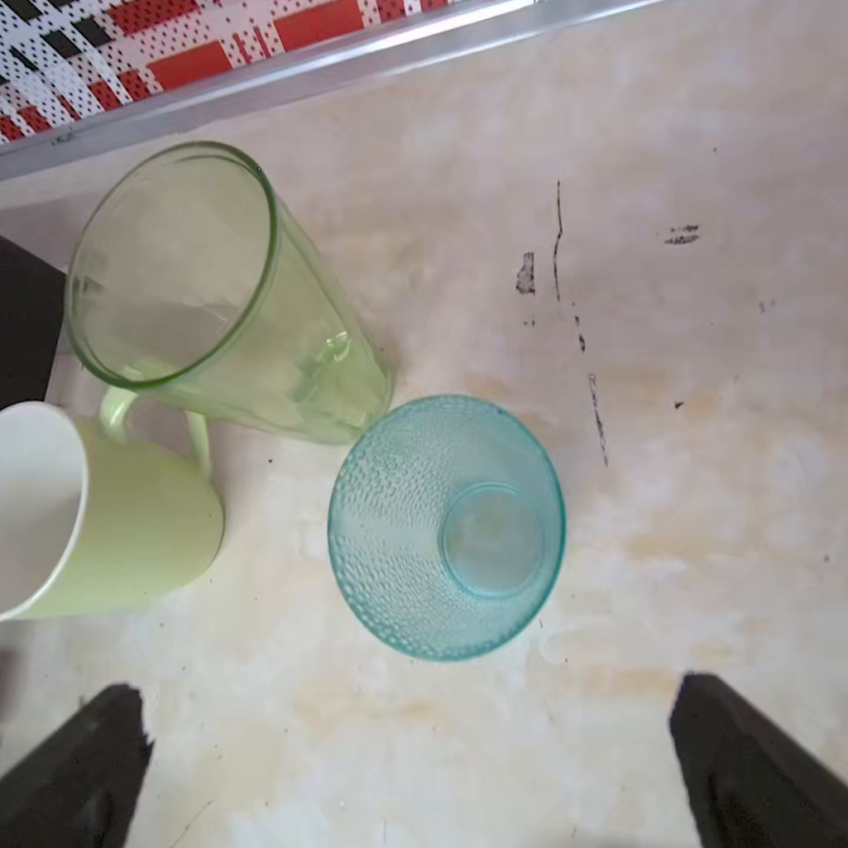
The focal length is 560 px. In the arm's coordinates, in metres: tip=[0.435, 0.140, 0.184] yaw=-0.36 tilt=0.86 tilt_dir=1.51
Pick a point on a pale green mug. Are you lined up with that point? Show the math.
Pale green mug: pixel (60, 488)
Spot straight below the gripper: (533, 670)
Gap right in the picture ≈ -0.213 m
Gap up in the picture ≈ 0.075 m
Picture right, in the arm's axes = (cos(yaw), sin(yaw)) = (cos(-0.36), sin(-0.36)) = (0.936, -0.352)
Picture up, in the arm's axes = (-sin(yaw), cos(yaw)) = (0.352, 0.936)
Move = gap right × picture right + gap up × picture up = -0.213 × (0.936, -0.352) + 0.075 × (0.352, 0.936) = (-0.173, 0.145) m
Goal = tip + move = (0.435, 0.140) + (-0.173, 0.145) = (0.262, 0.285) m
Length of the move = √((-0.173)² + 0.145²) = 0.226 m
Lined up (within 0.02 m)? 0.226 ≥ 0.02, so no
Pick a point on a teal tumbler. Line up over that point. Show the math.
Teal tumbler: pixel (446, 512)
Spot straight below the gripper: (533, 670)
Gap right in the picture ≈ -0.037 m
Gap up in the picture ≈ 0.067 m
Picture right, in the arm's axes = (cos(yaw), sin(yaw)) = (cos(-0.36), sin(-0.36)) = (0.936, -0.352)
Picture up, in the arm's axes = (-sin(yaw), cos(yaw)) = (0.352, 0.936)
Move = gap right × picture right + gap up × picture up = -0.037 × (0.936, -0.352) + 0.067 × (0.352, 0.936) = (-0.011, 0.076) m
Goal = tip + move = (0.435, 0.140) + (-0.011, 0.076) = (0.424, 0.216) m
Length of the move = √((-0.011)² + 0.076²) = 0.077 m
Lined up already (within 0.02 m)? 0.077 ≥ 0.02, so no
